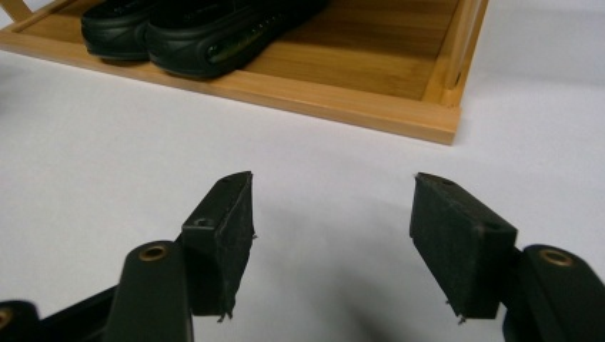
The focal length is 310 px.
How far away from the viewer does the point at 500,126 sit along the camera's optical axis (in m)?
0.164

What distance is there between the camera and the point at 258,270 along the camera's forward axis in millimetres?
136

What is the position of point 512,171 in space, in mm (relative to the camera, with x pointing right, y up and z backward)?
(100, 0, -146)

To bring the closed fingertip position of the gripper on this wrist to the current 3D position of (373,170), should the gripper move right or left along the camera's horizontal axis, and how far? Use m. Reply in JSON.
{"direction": "right", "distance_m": 0.028}

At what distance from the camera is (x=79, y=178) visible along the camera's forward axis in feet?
0.623

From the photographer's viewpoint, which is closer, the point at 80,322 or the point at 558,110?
the point at 80,322

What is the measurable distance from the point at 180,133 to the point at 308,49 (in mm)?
111

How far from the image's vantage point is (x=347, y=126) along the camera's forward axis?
0.596 feet

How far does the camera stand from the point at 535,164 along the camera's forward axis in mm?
146

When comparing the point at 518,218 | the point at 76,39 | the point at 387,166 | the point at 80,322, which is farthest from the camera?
the point at 76,39

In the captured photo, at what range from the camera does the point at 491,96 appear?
0.178 m

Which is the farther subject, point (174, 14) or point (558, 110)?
point (174, 14)

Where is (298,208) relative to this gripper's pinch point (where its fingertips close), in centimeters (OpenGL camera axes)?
(-1.0, -1.2, -4.0)

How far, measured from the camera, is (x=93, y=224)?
0.167 m

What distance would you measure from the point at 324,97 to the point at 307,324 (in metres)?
0.124

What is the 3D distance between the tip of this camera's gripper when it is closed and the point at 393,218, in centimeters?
4.6

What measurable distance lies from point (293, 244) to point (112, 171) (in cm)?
12.7

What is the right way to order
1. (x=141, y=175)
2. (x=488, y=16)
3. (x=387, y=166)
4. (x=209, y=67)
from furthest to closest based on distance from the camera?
(x=488, y=16), (x=209, y=67), (x=141, y=175), (x=387, y=166)

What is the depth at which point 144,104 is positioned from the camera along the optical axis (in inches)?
8.96

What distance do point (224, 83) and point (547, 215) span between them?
0.193 metres

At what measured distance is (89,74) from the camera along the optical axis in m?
0.269

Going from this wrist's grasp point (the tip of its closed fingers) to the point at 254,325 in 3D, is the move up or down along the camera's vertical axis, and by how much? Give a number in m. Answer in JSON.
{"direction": "down", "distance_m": 0.055}

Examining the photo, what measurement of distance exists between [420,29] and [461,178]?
0.131 meters

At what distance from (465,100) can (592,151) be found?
63 millimetres

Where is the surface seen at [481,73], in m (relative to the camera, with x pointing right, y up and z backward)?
(0.111, 0.061, -0.191)

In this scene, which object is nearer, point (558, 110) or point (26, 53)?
point (558, 110)

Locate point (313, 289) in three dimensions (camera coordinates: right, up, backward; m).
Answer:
(0.005, -0.049, -0.128)
